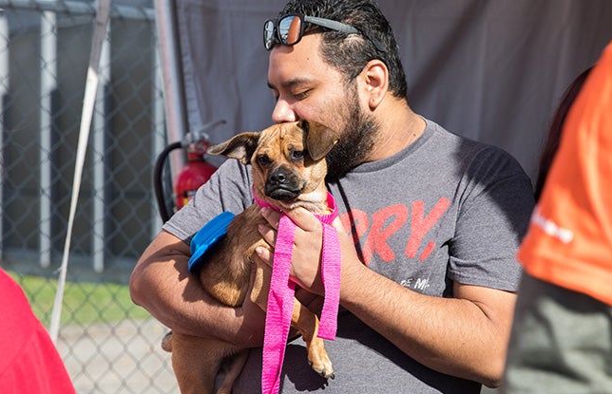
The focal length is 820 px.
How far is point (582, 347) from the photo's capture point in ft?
2.93

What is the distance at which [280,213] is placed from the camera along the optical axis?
2375 millimetres

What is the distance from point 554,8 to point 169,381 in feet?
13.7

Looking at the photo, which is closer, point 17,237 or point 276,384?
point 276,384

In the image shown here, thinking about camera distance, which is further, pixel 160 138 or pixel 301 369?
pixel 160 138

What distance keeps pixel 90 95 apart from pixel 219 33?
810 millimetres

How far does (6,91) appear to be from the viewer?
1040cm

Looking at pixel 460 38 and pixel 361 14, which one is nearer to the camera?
pixel 361 14

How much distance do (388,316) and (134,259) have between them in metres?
7.66

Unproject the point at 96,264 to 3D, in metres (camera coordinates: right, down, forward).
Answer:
(-2.39, 0.77, 9.34)

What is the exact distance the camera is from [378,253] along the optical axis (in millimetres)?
2301

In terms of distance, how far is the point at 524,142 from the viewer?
3.34 meters

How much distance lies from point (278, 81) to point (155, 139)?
21.4ft

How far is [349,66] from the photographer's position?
2472mm

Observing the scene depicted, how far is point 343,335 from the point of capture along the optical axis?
2281 mm

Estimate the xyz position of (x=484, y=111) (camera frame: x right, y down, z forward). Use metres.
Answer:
(0.74, -0.35, 3.39)

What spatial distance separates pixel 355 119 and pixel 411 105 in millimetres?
1029

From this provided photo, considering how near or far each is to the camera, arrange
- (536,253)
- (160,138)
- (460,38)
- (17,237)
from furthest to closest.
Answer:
(17,237) > (160,138) > (460,38) > (536,253)

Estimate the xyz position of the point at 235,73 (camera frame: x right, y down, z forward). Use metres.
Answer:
(-0.31, -0.55, 3.61)

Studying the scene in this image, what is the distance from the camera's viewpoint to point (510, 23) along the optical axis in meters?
3.33

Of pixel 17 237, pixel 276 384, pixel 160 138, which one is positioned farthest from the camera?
pixel 17 237

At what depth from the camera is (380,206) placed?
2349 millimetres

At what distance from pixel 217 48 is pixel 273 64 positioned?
117 cm
